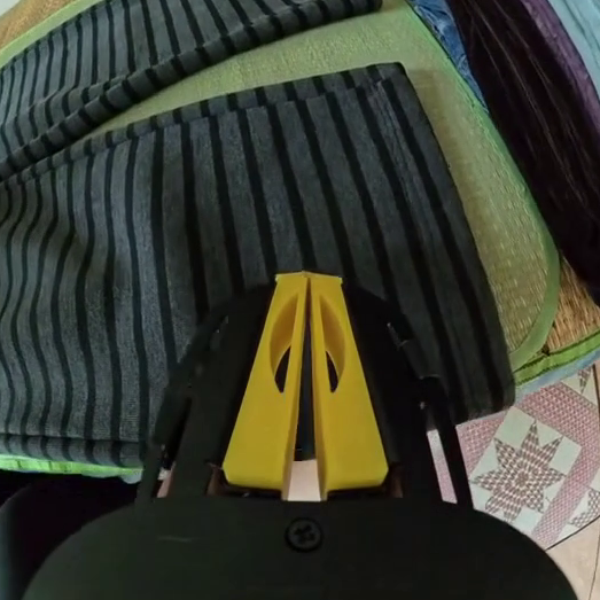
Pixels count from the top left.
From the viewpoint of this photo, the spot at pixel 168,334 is 19.7 cm away.
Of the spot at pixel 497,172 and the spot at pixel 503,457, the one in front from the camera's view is the spot at pixel 497,172.
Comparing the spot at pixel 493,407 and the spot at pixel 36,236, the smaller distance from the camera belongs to the spot at pixel 493,407.
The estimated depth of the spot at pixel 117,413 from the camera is 19.4 cm.
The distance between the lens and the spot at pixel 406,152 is 20.6 cm.
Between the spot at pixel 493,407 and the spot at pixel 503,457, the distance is 75.4 cm.
